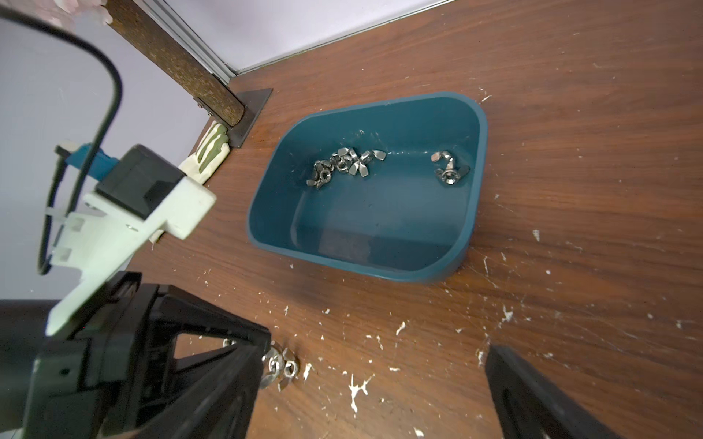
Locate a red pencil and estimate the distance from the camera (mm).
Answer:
Not in frame
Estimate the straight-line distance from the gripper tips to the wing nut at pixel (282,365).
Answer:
About 206 millimeters
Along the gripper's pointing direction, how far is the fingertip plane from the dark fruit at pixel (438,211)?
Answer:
Can't see any dark fruit
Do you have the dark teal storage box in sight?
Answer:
Yes
